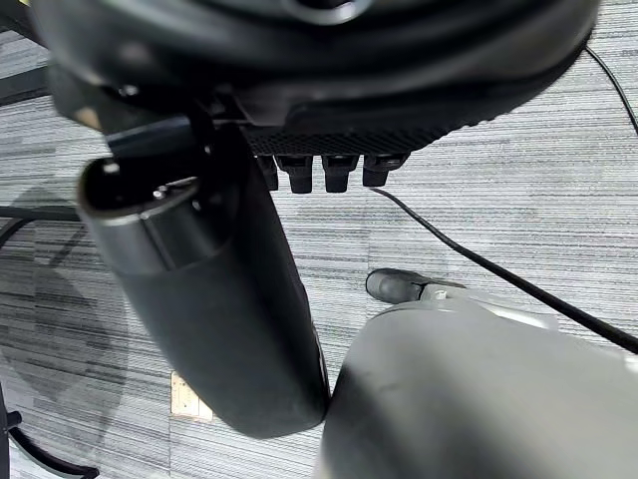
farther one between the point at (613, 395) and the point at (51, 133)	point at (51, 133)
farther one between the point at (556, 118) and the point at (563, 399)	point at (556, 118)
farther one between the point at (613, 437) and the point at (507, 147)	point at (507, 147)
